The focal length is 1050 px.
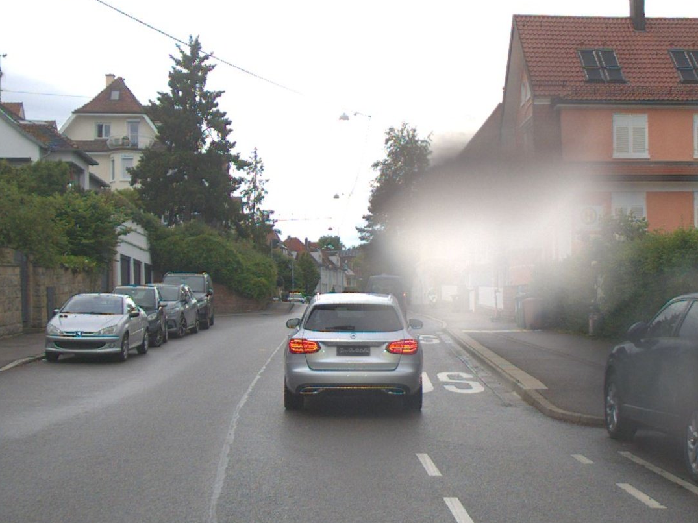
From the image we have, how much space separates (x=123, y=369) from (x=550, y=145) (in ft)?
86.8

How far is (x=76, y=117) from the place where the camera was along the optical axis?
263ft

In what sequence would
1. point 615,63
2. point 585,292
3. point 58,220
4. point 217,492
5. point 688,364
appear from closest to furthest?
point 217,492
point 688,364
point 585,292
point 58,220
point 615,63

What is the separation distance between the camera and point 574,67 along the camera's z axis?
44244 millimetres

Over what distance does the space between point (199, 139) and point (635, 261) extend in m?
41.6

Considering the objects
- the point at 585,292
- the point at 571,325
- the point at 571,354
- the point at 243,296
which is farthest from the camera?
the point at 243,296

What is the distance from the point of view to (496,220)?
57.1 metres

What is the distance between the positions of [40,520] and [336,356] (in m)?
5.72

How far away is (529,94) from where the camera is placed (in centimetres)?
4733

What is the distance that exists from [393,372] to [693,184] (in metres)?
33.2

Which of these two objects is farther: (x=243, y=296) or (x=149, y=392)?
(x=243, y=296)

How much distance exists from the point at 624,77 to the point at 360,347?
114ft

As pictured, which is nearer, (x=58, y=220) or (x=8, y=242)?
(x=8, y=242)

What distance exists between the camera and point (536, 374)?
16690mm

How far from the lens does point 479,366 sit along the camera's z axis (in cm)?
2051

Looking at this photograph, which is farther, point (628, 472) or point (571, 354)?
point (571, 354)

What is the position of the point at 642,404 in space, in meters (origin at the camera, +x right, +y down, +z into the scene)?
(2.83, 1.31, 10.00)

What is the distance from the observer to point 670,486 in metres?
8.12

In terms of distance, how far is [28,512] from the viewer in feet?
23.6

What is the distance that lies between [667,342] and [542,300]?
22658 mm

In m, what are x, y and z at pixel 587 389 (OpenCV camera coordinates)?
(3.37, 1.72, 14.68)

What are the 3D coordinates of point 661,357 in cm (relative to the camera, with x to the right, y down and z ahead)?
(286, 84, 949)

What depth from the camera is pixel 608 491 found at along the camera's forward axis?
7.97 meters
